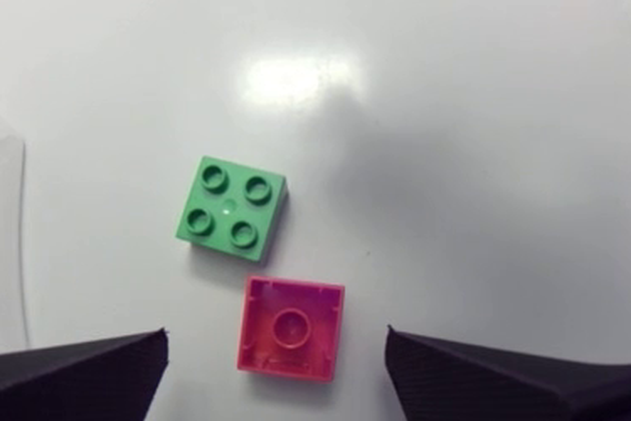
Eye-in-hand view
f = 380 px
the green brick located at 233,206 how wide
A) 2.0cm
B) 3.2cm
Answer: B
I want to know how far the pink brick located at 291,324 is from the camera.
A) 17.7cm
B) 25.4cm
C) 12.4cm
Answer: C
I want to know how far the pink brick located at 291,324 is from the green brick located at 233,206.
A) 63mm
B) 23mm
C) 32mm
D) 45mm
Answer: D
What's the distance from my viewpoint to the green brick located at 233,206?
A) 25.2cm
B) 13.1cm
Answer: B
